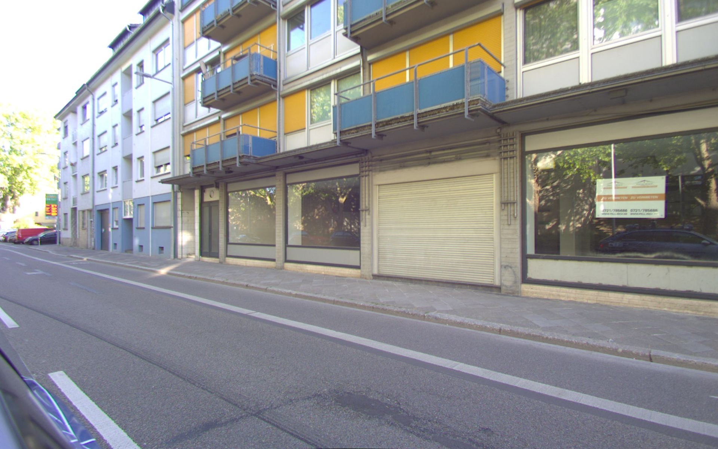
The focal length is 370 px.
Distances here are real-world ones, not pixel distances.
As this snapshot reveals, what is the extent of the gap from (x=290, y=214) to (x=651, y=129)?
33.4 feet

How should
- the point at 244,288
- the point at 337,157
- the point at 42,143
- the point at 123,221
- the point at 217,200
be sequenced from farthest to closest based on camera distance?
the point at 42,143 → the point at 123,221 → the point at 217,200 → the point at 337,157 → the point at 244,288

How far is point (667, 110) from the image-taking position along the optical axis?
6302 mm

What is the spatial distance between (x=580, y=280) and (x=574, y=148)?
8.21 ft

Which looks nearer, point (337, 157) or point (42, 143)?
point (337, 157)

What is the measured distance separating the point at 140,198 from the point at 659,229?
27.3 m

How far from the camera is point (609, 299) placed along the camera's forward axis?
6.79 m

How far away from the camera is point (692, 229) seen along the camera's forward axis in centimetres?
1640

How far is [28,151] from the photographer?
71437mm

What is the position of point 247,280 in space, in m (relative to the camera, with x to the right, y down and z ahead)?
(-3.14, 1.66, 11.06)

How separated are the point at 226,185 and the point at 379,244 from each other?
8372 millimetres

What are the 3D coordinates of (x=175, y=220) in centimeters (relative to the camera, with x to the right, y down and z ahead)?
(-895, -13, 1880)

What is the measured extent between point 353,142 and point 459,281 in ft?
13.8

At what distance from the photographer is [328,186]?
44.4 feet

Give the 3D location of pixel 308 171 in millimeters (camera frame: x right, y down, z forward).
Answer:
(-1480, -1647, 12334)

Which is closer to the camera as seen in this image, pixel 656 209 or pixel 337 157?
pixel 656 209

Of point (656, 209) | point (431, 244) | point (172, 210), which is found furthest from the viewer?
point (172, 210)

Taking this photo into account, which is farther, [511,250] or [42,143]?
[42,143]

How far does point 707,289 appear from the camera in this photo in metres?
5.97

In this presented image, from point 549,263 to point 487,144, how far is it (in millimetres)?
2754

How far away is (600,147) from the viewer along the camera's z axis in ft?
23.8

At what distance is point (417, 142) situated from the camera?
9.43 meters

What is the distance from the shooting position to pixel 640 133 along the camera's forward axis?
6.54 metres
